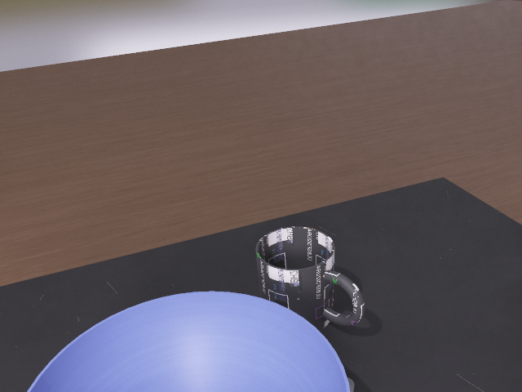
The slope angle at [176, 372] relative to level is 54 deg.
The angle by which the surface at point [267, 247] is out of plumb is 1 deg.
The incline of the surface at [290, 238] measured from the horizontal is 89 deg.
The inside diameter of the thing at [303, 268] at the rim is 7 centimetres.
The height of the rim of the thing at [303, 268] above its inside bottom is 7 centimetres.
